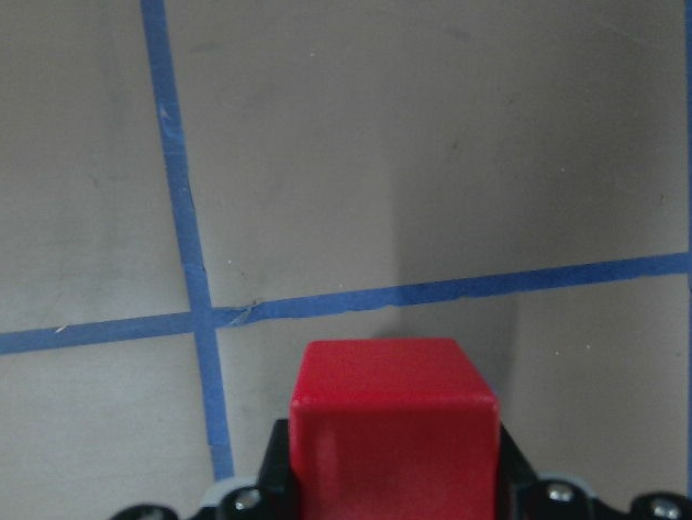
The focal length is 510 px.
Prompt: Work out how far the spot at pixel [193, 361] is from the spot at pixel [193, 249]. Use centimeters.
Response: 5.3

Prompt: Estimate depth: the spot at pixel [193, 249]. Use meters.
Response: 0.233

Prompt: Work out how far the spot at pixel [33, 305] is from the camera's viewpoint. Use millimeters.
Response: 234

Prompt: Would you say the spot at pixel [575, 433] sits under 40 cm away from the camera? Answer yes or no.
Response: Yes.

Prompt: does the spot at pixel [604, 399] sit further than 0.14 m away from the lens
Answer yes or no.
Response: Yes.

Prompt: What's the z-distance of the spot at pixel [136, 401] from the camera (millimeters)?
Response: 243

